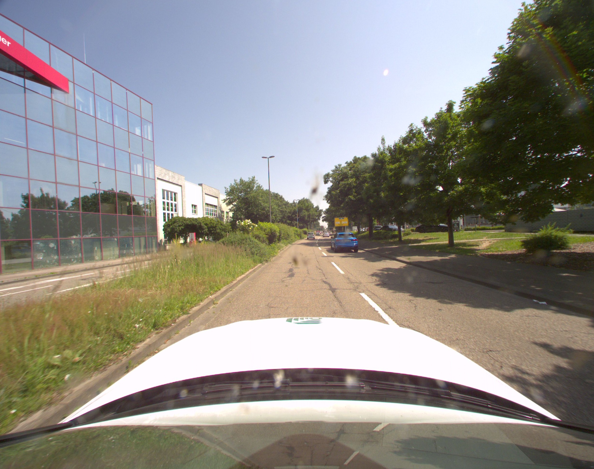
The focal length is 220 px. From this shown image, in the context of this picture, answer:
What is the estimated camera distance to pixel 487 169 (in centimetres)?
802

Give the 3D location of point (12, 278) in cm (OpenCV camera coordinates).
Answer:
(-1321, 206, 1018)

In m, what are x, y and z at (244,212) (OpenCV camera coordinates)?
(-14.93, -5.40, 58.92)

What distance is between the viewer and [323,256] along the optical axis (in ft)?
45.7

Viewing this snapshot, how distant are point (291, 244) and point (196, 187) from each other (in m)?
32.0

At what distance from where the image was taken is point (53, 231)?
18.0 meters

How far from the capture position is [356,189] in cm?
2551

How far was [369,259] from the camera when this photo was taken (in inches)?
480

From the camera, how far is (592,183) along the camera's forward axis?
7.33m

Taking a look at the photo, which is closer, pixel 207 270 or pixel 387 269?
pixel 207 270

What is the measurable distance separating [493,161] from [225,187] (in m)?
51.9

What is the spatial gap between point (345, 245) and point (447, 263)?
24.5 feet

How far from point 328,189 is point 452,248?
69.0 ft

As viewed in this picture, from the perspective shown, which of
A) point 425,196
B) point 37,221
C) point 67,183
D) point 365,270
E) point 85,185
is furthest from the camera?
point 85,185

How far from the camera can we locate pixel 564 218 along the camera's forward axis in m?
15.8

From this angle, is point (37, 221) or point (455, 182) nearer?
point (455, 182)

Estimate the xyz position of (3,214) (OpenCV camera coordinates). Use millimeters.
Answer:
(-20817, -1300, 15547)

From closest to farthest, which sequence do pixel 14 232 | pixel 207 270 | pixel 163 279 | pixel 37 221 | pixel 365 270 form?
pixel 163 279 → pixel 207 270 → pixel 365 270 → pixel 14 232 → pixel 37 221

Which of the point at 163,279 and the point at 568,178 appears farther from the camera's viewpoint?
the point at 568,178

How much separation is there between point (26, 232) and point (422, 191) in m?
29.3

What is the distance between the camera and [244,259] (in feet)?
31.1

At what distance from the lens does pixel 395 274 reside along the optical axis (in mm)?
7930

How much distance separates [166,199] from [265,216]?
2412 cm
